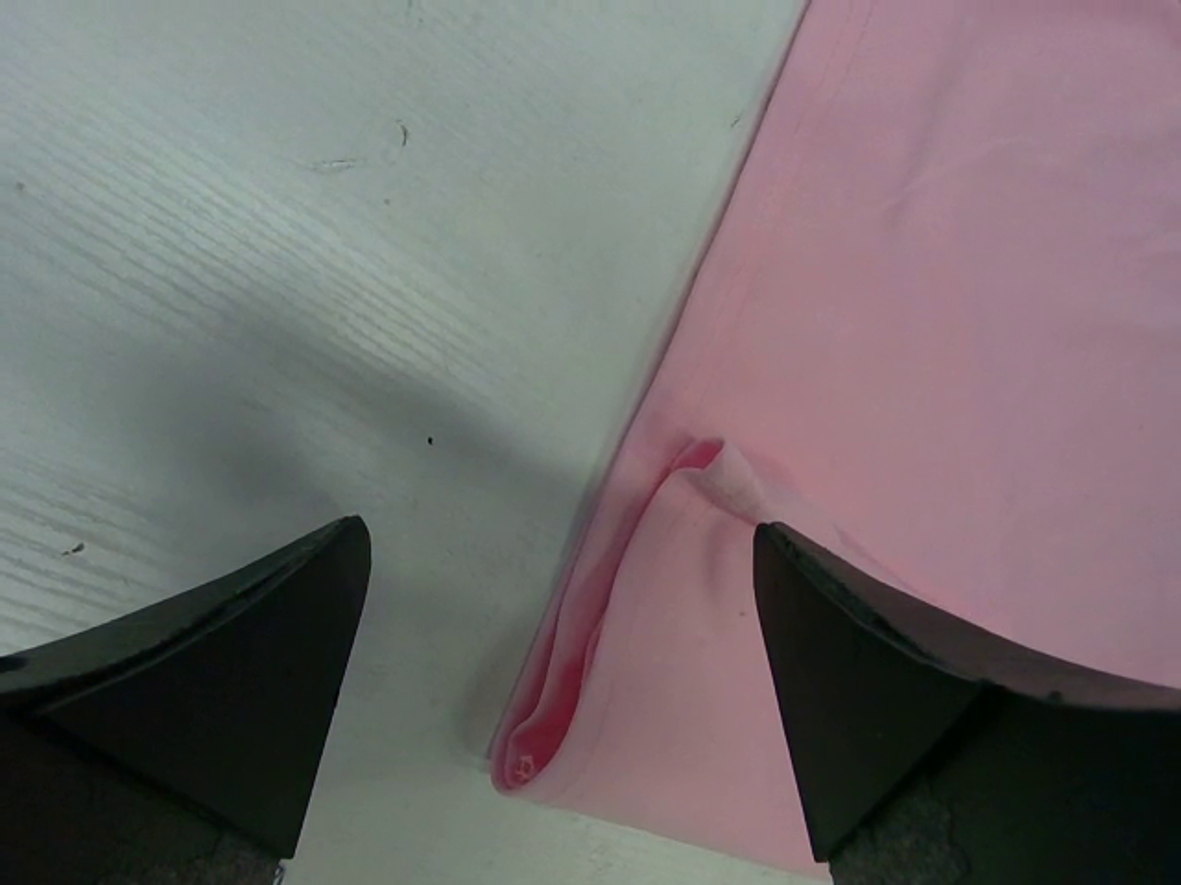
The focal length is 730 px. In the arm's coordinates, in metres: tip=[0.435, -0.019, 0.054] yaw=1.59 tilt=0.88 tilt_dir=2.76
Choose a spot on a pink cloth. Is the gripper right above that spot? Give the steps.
Pink cloth: at (925, 349)
Spot straight below the gripper: (504, 505)
Offset right in the image ≈ 0.141 m
Offset up in the image ≈ 0.042 m
Image right, in the arm's axes = (cos(yaw), sin(yaw)) = (cos(1.59), sin(1.59)) = (-0.019, 1.000)
Image up, in the arm's axes = (-sin(yaw), cos(yaw)) = (-1.000, -0.019)
Move = offset right · image right + offset up · image up = 0.141 · (-0.019, 1.000) + 0.042 · (-1.000, -0.019) = (-0.045, 0.140) m
Goal = tip + move = (0.435, -0.019) + (-0.045, 0.140) = (0.390, 0.121) m
Length of the move = √((-0.045)² + 0.140²) = 0.147 m
Lined up (within 0.02 m)? 0.147 ≥ 0.02, so no
